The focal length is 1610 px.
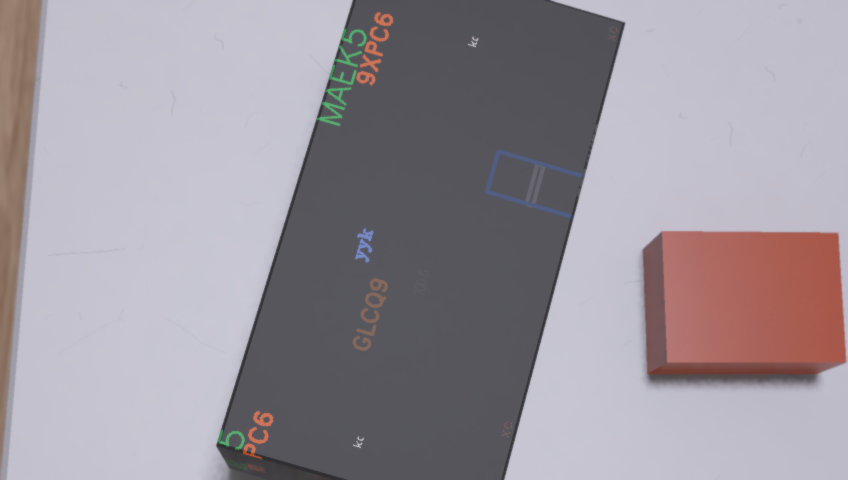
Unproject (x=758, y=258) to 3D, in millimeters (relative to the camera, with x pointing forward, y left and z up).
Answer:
(428, -89, -5)

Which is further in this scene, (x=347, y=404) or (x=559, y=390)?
(x=559, y=390)

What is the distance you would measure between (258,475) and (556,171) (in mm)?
118

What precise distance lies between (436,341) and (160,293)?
10.7cm

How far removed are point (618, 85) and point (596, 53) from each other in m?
0.08

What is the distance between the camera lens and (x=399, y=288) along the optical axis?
364 millimetres

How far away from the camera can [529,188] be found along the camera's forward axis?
14.61 inches

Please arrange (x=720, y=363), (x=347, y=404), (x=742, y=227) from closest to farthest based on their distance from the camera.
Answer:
1. (x=347, y=404)
2. (x=720, y=363)
3. (x=742, y=227)

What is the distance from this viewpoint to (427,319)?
1.191ft

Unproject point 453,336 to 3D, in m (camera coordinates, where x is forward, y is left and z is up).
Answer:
(0.363, -0.007, -0.022)

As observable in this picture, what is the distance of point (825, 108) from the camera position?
0.46 m

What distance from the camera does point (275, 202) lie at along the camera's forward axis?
446 millimetres

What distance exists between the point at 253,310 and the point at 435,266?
8.9cm

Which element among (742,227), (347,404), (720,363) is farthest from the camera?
(742,227)

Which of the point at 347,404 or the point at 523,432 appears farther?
the point at 523,432

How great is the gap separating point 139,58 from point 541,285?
0.15 m

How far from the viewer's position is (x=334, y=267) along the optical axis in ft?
1.19

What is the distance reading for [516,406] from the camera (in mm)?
361

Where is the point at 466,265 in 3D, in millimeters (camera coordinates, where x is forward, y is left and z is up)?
(366, -10, -6)

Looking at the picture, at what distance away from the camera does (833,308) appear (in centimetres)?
42.7

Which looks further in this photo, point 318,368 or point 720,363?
point 720,363

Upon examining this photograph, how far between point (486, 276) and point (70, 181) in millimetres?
137

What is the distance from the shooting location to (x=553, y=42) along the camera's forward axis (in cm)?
37.9
